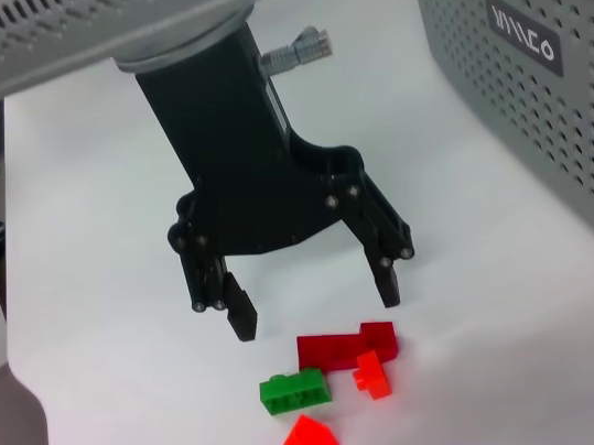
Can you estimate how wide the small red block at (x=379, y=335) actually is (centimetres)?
1.5 cm
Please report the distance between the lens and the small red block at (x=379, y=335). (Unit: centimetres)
32.2 cm
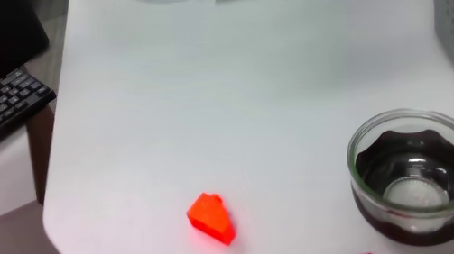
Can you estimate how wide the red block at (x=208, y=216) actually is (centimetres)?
2.0 cm
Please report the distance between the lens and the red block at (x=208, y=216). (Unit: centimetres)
34.9 cm
